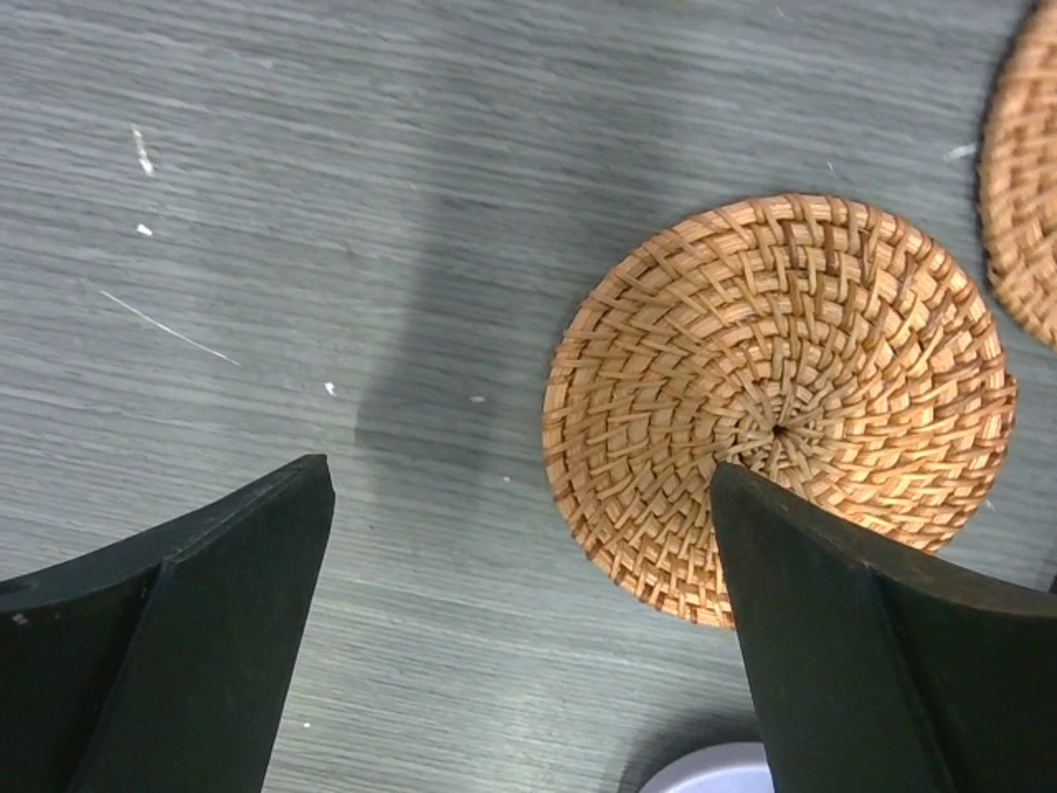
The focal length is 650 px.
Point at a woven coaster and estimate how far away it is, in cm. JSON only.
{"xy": [790, 337], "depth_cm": 14.4}
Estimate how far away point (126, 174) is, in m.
0.145
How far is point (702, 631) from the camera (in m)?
0.172
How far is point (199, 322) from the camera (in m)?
0.155
